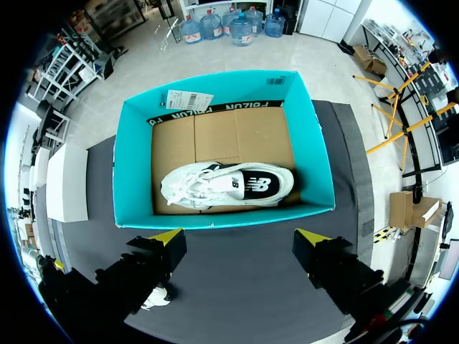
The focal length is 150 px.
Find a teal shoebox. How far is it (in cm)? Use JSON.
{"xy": [242, 89], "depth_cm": 30.5}
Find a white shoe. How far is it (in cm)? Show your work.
Location: (199, 185)
Endpoints: (227, 165), (227, 204)
Span in the image = 204 - 165 = 39 px
Actual span ≈ 7.6 cm
Distance from the camera = focal length * actual span / span in the image = 150 * 7.6 / 39 = 29.2 cm
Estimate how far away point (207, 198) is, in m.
0.287
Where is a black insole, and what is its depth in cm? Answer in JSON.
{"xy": [262, 184], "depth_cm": 31.9}
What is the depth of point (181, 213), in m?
0.357
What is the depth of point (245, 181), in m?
0.311
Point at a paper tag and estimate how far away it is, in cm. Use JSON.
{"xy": [179, 99], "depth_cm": 30.5}
